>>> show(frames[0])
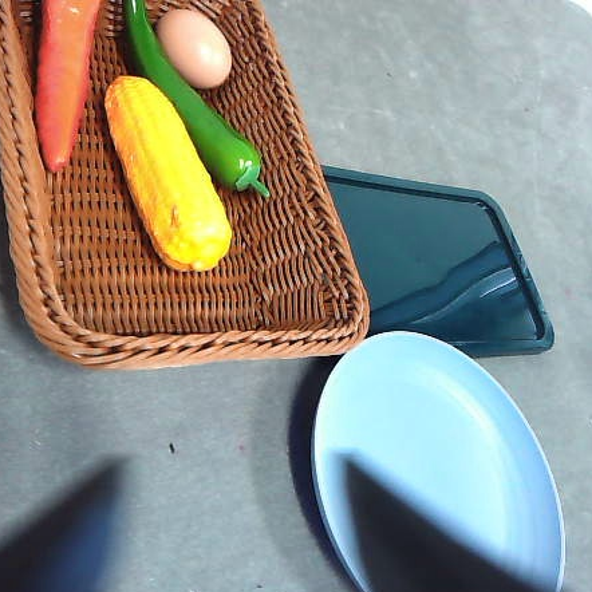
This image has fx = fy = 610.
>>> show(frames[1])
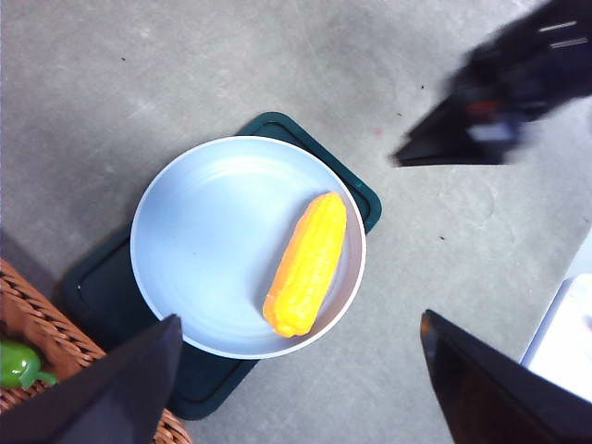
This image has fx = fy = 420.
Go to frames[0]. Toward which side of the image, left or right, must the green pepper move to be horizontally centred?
right
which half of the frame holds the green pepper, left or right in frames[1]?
left
